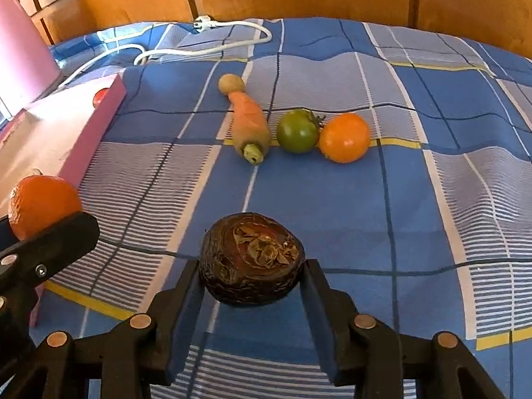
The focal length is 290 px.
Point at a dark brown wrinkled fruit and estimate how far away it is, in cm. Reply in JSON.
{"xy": [251, 258], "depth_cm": 10.5}
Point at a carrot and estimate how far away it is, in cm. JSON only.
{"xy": [251, 134], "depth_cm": 19.7}
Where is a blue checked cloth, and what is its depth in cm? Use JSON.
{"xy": [482, 220], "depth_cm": 13.9}
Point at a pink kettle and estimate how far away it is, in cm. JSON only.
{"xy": [17, 68], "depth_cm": 33.1}
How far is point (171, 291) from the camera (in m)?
0.09
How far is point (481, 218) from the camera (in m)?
0.14
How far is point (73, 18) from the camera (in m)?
0.45
